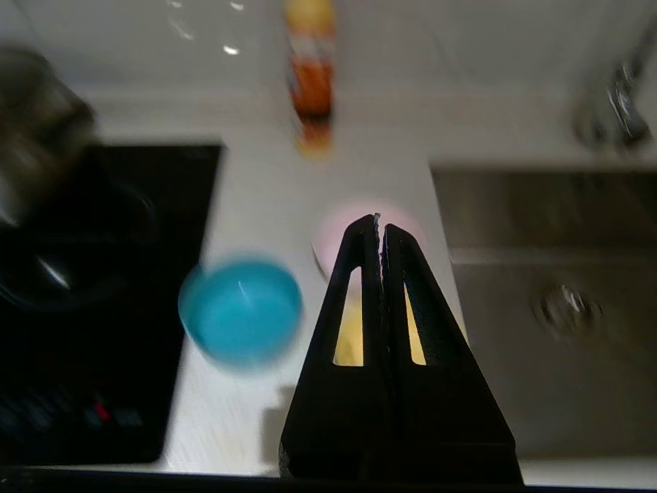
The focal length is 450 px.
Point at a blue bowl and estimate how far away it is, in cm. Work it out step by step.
Position in the image: (238, 300)
Endpoints: (179, 313), (300, 313)
Apparent size = 300 - 179 = 121 px
Actual size: about 11.7 cm
Depth = focal length * actual size / apparent size = 450 * 11.7 / 121 = 43.5 cm
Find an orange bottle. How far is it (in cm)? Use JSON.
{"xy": [311, 40], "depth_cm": 49.5}
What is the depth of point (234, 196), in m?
0.575
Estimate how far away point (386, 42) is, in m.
0.612
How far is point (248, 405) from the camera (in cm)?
41.0
